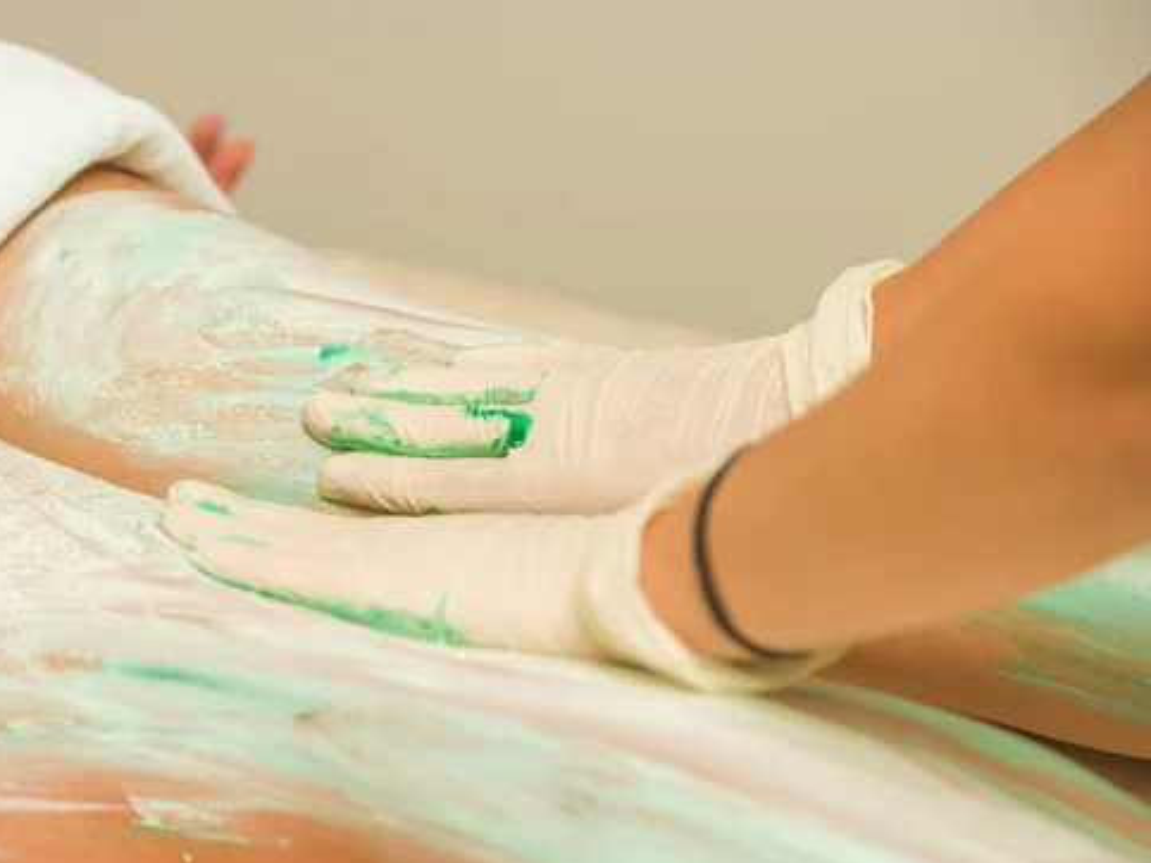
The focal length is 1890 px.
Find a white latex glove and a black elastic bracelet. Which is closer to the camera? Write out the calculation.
White latex glove: pixel (461, 578), depth ≈ 62.1 cm
Black elastic bracelet: pixel (711, 575), depth ≈ 55.4 cm
Depths: 55.4 < 62.1
Closer: black elastic bracelet
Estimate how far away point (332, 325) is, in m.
0.76
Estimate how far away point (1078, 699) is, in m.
0.63
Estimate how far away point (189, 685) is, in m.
0.62
